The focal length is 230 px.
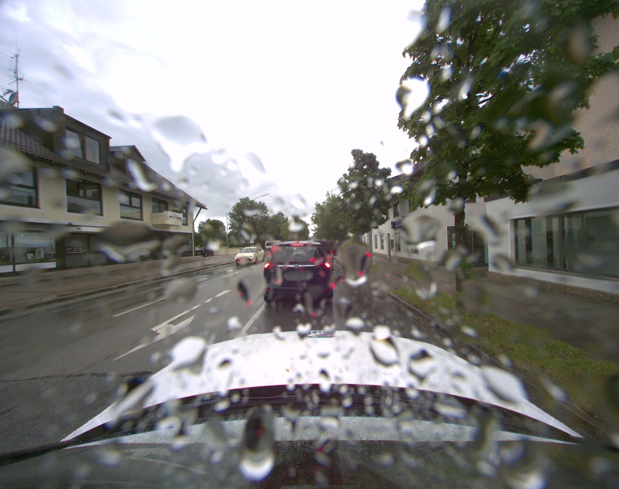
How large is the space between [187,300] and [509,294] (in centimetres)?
880

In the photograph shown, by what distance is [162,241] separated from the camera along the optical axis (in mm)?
26719

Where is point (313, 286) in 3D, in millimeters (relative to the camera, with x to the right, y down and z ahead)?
(3, 997, 5428)

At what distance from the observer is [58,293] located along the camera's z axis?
8385 mm

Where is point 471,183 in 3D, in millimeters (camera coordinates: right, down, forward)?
(3328, -1248, 4904)

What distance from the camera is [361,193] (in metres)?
15.7

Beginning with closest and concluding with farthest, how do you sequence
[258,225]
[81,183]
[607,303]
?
1. [607,303]
2. [81,183]
3. [258,225]

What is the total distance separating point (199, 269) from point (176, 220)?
27.7 ft

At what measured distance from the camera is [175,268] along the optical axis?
673 inches

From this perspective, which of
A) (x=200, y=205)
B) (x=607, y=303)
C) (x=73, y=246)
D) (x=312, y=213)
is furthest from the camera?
(x=312, y=213)

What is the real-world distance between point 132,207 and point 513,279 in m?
24.0

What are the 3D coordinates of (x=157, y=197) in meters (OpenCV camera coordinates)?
(-14.27, -4.13, 21.19)

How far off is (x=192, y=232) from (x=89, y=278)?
15.0 metres

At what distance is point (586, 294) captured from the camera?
5.44 meters

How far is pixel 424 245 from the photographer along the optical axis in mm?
14228

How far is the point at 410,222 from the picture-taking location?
1517 cm

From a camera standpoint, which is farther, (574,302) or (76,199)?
(76,199)

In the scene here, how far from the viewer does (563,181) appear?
233 inches

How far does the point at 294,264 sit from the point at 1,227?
607 inches

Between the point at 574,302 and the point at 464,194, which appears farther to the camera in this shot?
the point at 574,302

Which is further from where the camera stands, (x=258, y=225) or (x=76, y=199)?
(x=258, y=225)

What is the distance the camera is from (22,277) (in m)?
11.2

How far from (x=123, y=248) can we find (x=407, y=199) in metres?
27.0
